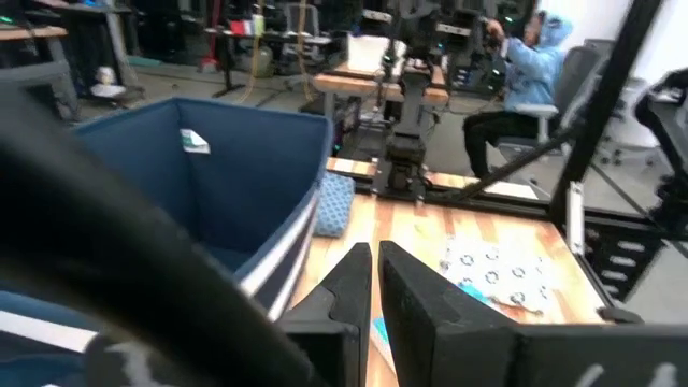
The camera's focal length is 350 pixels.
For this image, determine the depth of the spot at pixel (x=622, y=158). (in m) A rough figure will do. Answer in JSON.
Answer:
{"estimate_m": 3.80}
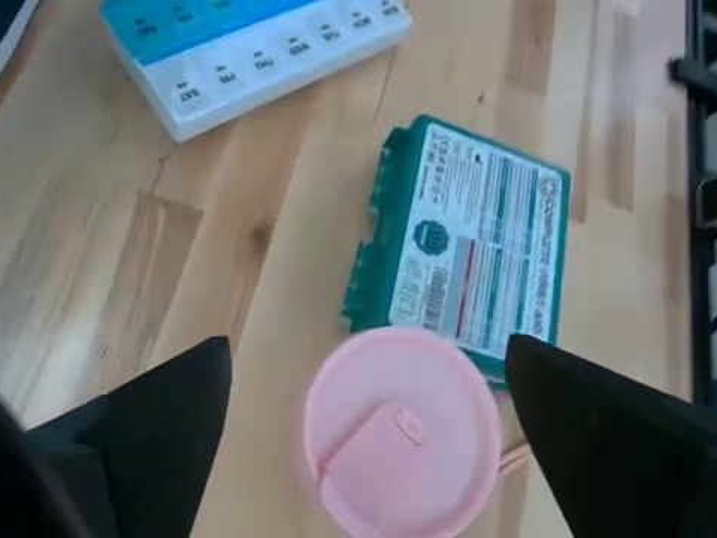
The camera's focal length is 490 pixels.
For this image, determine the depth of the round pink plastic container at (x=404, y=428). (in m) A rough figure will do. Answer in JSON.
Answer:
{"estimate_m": 0.20}
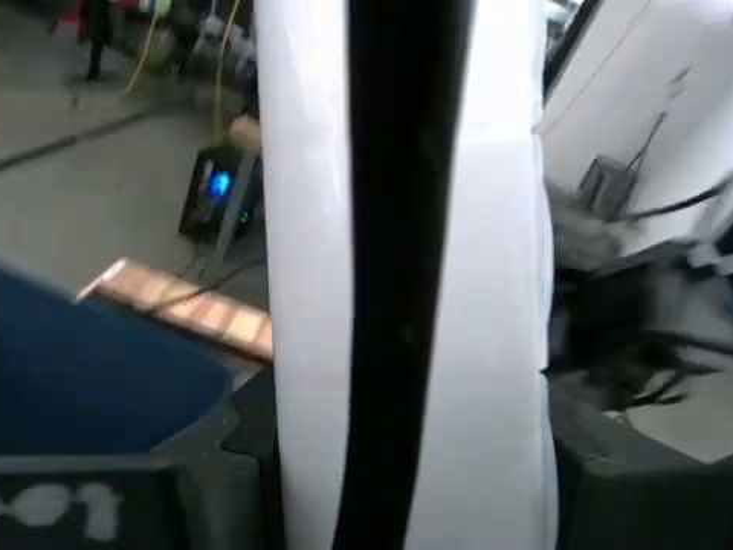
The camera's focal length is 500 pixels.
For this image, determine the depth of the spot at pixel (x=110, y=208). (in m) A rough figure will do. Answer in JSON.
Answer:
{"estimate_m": 2.99}
